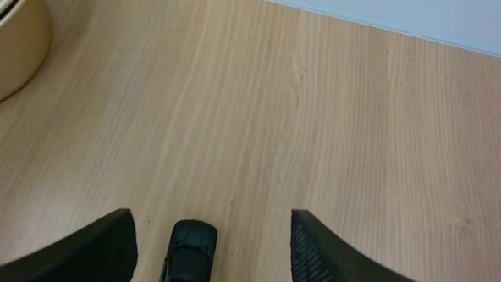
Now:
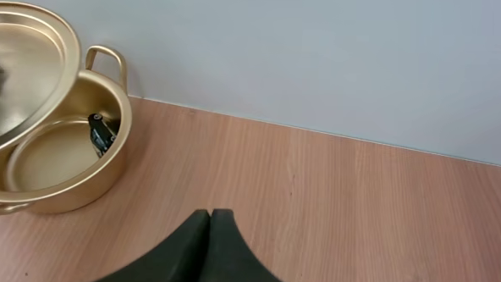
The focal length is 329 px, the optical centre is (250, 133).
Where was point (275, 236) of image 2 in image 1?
[273, 160]
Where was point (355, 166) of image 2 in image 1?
[388, 67]
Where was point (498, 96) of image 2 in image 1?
out of view
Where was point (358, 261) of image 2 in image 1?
[389, 196]
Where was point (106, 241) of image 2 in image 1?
[17, 162]
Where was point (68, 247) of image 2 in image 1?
out of view
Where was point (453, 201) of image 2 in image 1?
out of view
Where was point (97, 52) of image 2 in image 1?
out of view
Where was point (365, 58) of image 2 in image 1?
out of view
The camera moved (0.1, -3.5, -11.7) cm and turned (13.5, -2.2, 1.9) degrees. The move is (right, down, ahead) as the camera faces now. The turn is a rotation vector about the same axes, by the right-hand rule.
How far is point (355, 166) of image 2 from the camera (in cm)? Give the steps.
Match in image 1: (388, 67)
Lens distortion: small
Without the rotation = (388, 67) rotated by (-13.5, 2.2, -1.9) degrees = (399, 140)
Shift in x = 399 - 355 = 44 px
Pixels from centre = 399 - 250 = 149 px
Depth = (focal length × move right - pixels from centre × move ahead) / shift = (329 × 0.1 - 149 × (-11.7)) / 44 = (32.9 - (-1743.3)) / 44 = 1776.2 / 44 = 40.4 cm
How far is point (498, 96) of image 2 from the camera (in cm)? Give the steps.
Match in image 1: out of view, so can't triangulate
Depth by eye ≈ 33.2 cm
